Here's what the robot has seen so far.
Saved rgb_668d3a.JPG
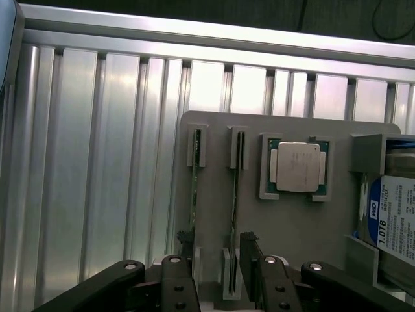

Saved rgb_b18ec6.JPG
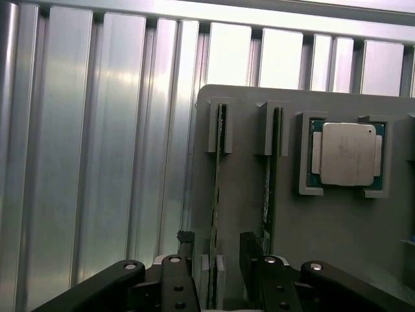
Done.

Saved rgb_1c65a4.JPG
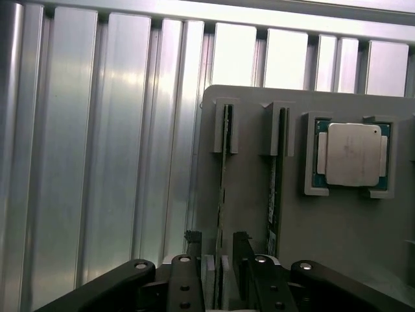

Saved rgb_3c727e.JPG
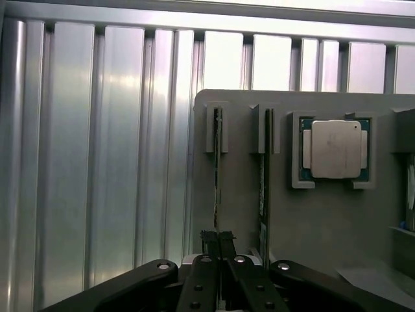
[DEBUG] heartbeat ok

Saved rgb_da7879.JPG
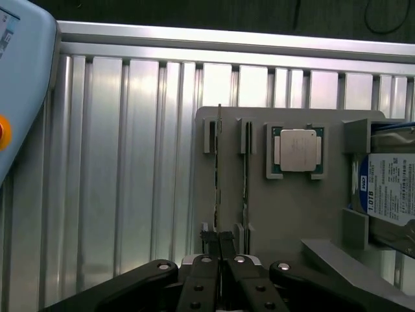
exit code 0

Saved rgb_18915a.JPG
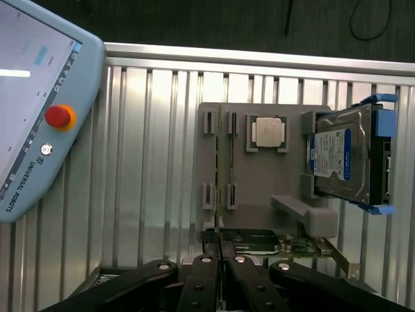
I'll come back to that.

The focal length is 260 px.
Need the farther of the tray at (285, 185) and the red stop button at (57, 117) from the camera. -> The tray
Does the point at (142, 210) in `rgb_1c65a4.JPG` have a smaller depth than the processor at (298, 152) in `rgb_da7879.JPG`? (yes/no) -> Yes
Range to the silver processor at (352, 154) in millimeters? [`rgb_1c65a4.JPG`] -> 174 millimetres
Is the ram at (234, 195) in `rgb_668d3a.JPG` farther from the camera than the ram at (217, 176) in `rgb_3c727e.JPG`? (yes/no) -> Yes
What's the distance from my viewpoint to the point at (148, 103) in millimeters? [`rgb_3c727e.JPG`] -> 206 millimetres
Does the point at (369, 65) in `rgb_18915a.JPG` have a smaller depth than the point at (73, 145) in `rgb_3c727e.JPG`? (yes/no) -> No
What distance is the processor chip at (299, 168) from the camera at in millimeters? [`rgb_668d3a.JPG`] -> 222 millimetres
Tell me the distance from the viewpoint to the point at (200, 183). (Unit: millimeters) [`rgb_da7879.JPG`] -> 275 millimetres
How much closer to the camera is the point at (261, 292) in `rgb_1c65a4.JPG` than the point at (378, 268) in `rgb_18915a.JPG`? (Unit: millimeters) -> 334 millimetres
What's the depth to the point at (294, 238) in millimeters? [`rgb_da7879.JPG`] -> 276 millimetres
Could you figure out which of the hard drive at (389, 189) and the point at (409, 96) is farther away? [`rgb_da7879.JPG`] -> The point at (409, 96)
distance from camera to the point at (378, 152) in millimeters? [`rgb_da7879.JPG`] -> 232 millimetres
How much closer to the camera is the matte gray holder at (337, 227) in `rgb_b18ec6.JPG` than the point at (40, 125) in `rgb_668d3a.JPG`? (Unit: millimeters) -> 48 millimetres
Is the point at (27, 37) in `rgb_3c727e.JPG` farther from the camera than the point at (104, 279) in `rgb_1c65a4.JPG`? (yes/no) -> Yes
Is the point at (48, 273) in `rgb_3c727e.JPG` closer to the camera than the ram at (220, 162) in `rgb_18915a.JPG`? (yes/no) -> Yes
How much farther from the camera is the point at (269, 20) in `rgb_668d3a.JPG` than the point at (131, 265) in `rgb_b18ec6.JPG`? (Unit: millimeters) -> 994 millimetres
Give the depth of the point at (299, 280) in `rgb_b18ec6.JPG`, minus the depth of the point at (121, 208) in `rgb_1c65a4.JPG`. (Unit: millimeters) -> -92 millimetres
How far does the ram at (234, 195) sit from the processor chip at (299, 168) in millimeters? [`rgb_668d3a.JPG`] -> 61 millimetres
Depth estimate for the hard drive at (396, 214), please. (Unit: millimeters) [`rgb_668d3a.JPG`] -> 189 millimetres
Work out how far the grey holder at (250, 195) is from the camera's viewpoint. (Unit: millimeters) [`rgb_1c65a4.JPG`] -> 185 millimetres
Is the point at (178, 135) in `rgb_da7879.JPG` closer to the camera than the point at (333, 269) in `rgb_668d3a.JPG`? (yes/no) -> No
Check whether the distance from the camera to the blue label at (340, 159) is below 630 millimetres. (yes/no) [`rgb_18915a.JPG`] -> Yes
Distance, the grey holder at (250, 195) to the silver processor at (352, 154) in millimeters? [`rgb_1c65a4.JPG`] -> 75 millimetres
